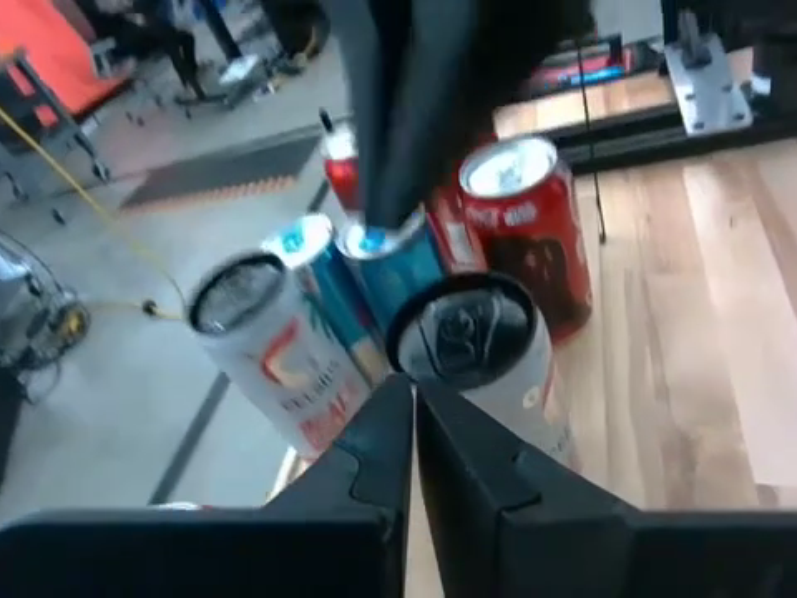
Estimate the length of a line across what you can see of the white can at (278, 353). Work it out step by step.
Actual span: about 5.3 cm
Edges: (236, 385), (324, 319)
Span in the image = sqrt((324 - 236)^2 + (385 - 319)^2) = 110 px
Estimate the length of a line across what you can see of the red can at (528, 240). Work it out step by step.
Actual span: about 5.5 cm
Edges: (484, 250), (580, 230)
Span in the image = sqrt((580 - 484)^2 + (250 - 230)^2) = 98 px
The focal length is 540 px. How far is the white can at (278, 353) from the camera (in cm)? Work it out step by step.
Depth = focal length * actual span / span in the image = 540 * 5.3 / 110 = 26.0 cm
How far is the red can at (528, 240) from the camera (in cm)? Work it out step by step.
Depth = focal length * actual span / span in the image = 540 * 5.5 / 98 = 30.3 cm
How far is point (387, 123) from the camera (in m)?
0.15
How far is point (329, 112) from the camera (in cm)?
321.8
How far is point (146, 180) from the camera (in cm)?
364.3
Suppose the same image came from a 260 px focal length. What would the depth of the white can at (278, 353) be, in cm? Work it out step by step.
Depth = focal length * actual span / span in the image = 260 * 5.3 / 110 = 12.5 cm
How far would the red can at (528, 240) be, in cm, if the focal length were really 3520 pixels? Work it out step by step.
Depth = focal length * actual span / span in the image = 3520 * 5.5 / 98 = 197.6 cm
